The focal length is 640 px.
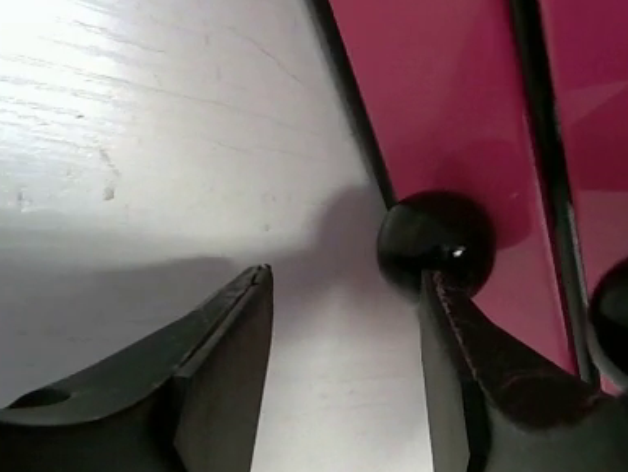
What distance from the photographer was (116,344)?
0.486 feet

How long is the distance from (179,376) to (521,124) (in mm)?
83

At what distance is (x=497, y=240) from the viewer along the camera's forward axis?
0.153 m

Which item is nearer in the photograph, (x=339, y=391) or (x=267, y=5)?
(x=267, y=5)

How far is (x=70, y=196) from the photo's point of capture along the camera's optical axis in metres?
0.134

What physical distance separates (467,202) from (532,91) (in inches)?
1.39

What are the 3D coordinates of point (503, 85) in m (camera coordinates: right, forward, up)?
(0.038, 0.123, 0.030)

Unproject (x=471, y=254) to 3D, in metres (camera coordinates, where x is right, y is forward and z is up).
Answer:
(0.036, 0.146, -0.004)

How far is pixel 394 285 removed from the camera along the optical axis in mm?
156

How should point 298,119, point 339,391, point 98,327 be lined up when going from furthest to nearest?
point 339,391 > point 298,119 > point 98,327

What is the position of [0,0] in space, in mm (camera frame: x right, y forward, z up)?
(-56, 117, 42)

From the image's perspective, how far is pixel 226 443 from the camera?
10.3cm

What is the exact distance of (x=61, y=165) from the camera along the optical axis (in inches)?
5.15

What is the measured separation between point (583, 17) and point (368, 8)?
46 mm

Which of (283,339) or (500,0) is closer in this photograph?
(500,0)

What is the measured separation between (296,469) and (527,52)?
5.49 inches

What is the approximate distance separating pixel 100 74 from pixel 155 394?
0.253ft

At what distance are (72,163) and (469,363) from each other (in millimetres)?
89

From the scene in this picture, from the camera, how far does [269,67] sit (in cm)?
15.6

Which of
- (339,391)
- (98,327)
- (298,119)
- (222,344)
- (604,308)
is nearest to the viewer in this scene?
(222,344)

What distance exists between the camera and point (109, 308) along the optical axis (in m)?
0.145

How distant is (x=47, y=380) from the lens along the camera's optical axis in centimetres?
14.0

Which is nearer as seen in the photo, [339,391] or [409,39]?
[409,39]
